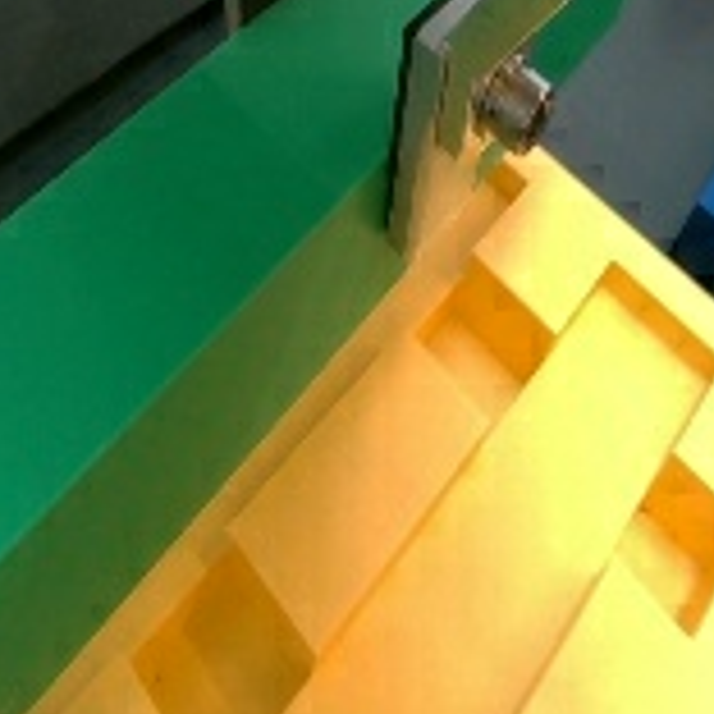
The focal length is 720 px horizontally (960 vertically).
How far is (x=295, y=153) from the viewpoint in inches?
4.74

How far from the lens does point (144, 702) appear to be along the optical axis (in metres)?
0.164

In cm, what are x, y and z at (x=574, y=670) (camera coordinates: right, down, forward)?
(5.1, 5.6, 18.0)

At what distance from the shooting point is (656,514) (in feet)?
0.733

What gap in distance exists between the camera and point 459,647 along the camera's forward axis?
189mm

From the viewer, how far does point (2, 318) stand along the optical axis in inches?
3.98

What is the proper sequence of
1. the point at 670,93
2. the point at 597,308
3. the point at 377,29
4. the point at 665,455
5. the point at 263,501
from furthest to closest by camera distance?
the point at 670,93 → the point at 597,308 → the point at 665,455 → the point at 263,501 → the point at 377,29

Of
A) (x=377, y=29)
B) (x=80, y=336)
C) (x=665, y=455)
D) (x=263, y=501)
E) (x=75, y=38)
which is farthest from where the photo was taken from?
(x=75, y=38)

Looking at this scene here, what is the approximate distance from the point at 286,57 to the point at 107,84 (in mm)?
215

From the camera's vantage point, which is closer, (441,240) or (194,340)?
(194,340)

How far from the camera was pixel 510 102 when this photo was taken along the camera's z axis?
0.105 m

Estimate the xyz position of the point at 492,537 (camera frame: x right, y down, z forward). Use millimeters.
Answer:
(36, 36, 201)

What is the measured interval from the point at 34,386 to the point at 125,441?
0.047ft

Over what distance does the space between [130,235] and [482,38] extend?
58 millimetres

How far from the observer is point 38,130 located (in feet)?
0.975

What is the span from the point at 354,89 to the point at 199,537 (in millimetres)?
104

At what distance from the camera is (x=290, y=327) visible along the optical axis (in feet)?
0.403

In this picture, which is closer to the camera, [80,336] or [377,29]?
[80,336]

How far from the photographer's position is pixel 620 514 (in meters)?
0.209

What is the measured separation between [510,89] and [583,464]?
12.8 cm

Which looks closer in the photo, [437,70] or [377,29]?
[437,70]

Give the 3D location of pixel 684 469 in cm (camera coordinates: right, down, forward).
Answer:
(9.0, 2.3, 20.8)
